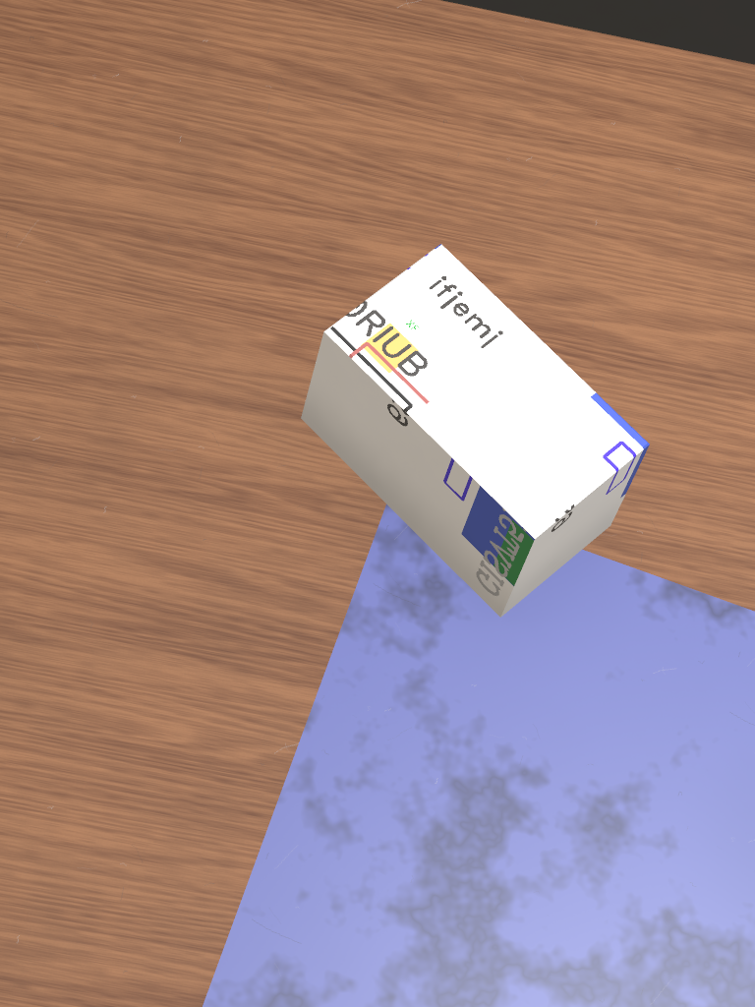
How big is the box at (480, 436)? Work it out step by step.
Physical span ≈ 14.2 cm
Edges: (354, 310), (587, 543)
Span in the image = sqrt((587 - 354)^2 + (543 - 310)^2) = 330 px
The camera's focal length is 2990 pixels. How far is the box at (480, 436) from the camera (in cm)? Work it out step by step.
Distance = focal length * physical span / span in the image = 2990 * 14.2 / 330 = 128.7 cm
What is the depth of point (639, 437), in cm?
120.8
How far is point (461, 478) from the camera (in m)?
1.196
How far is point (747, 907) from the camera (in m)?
1.201
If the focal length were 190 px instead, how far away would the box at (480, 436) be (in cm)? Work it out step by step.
Distance = focal length * physical span / span in the image = 190 * 14.2 / 330 = 8.2 cm
